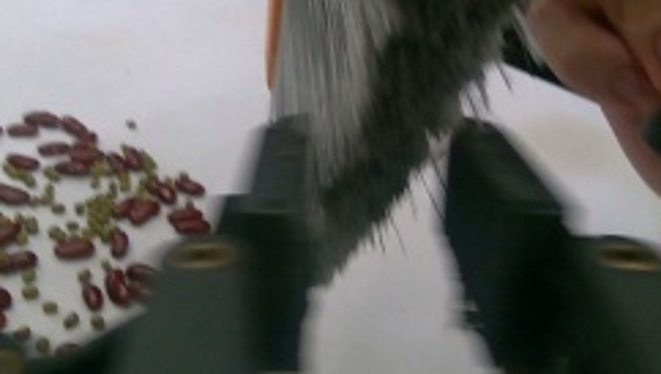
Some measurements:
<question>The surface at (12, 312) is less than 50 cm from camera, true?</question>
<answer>yes</answer>
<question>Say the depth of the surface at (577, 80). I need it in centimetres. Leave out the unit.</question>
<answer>15.4</answer>
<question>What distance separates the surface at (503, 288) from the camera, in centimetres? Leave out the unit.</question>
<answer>8.4</answer>
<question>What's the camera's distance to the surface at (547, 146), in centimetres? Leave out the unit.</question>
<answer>41.4</answer>
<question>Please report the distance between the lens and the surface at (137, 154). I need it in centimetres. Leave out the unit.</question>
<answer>29.6</answer>
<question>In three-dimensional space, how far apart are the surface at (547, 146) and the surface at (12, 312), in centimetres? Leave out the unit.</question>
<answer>34.1</answer>
